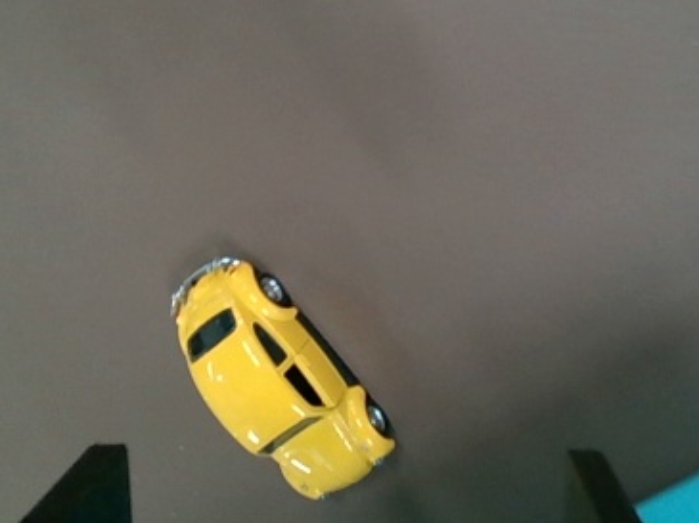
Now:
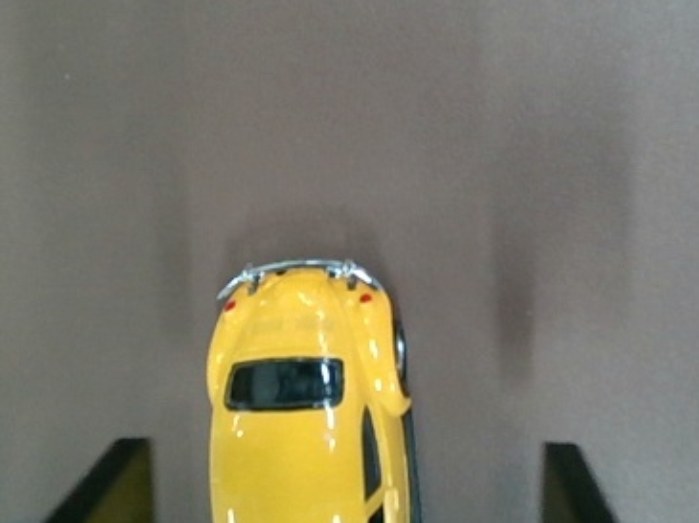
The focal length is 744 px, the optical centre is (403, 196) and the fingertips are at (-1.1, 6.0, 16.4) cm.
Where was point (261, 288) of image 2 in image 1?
[187, 298]
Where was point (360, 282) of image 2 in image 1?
[229, 265]
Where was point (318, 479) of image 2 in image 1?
[252, 375]
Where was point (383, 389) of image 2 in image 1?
[263, 316]
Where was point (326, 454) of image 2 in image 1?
[246, 356]
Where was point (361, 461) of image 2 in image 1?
[268, 355]
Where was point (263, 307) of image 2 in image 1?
[190, 305]
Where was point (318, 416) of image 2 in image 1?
[232, 340]
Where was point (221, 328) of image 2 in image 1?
[178, 328]
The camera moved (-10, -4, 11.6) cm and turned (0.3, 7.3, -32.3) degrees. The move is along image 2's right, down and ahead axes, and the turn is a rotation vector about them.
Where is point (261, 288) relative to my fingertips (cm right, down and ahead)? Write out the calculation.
Match in image 1: (187, 298)
Lens distortion: small
Without the rotation = (187, 298) rotated by (-0.3, -7.3, 32.3) degrees = (61, 142)
Shift in x = 61 - 261 = -200 px
Pixels from centre = 61 - 403 = -342 px
Depth = (focal length * move right - pixels from centre * move ahead) / shift = (744 * (-10) - (-342) * 11.6) / (-200) = (-7440 - (-3967.2)) / (-200) = -3472.8 / (-200) = 17.4 cm
Right of the camera = (x - centre x) * depth / focal length = (261 - 403) * 17.4 / 744 = -3.3 cm
Down from the camera = (y - centre y) * depth / focal length = (288 - 196) * 17.4 / 744 = 2.2 cm
From the fingertips = (right, down, depth) - fingertips = (-3.3, 2.2, 17.4) - (-1.1, 6.0, 16.4) = (-2.2, -3.8, 1.0) cm
Would the fingertips close on that exact spot? no
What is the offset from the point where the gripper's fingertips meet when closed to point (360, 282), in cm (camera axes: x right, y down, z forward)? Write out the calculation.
Match in image 1: (229, 265)
Lens distortion: small
Without the rotation = (229, 265) rotated by (-0.3, -7.3, 32.3) degrees = (119, 137)
Shift in x = 119 - 360 = -241 px
Pixels from centre = 119 - 403 = -284 px
Depth = (focal length * move right - pixels from centre * move ahead) / shift = (744 * (-10) - (-284) * 11.6) / (-241) = (-7440 - (-3294.4)) / (-241) = -4145.6 / (-241) = 17.2 cm
Right of the camera = (x - centre x) * depth / focal length = (360 - 403) * 17.2 / 744 = -1.0 cm
Down from the camera = (y - centre y) * depth / focal length = (282 - 196) * 17.2 / 744 = 2.0 cm
From the fingertips = (right, down, depth) - fingertips = (-1.0, 2.0, 17.2) - (-1.1, 6.0, 16.4) = (0.1, -4.0, 0.8) cm
Would the fingertips close on that exact spot? no
